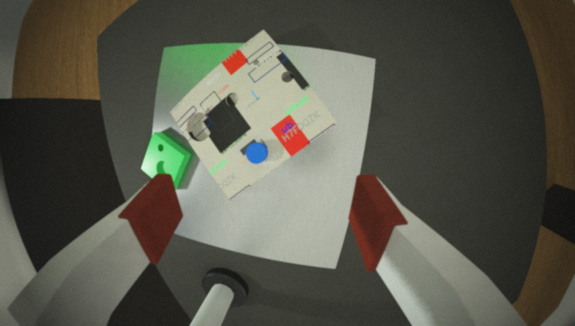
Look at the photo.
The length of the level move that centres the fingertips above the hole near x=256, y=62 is 12.3 cm.
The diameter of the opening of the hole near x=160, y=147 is 1.3 cm.
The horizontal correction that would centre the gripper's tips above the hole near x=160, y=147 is 21.1 cm.
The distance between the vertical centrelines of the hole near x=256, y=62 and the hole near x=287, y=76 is 4.4 cm.
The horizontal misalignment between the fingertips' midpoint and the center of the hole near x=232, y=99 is 10.3 cm.
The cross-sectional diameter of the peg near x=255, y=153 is 2.5 cm.
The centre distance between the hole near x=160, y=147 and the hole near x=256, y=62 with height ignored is 19.8 cm.
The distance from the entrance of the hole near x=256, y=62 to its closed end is 0.4 cm.
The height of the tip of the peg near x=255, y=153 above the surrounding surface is 1.1 cm.
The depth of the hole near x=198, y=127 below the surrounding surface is 1.2 cm.
